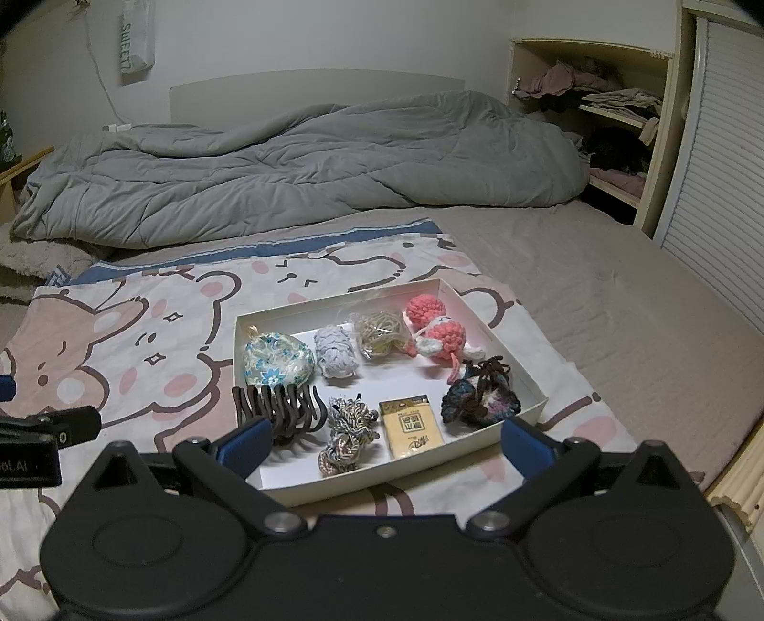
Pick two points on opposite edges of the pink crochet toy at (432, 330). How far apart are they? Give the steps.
Real span ≈ 11.2 cm
Edges: (408, 303), (461, 362)
Span in pixels = √((461 − 408)² + (362 − 303)²) = 79 px
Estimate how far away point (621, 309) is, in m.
0.612
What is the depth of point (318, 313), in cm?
50.9
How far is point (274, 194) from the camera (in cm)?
81.2
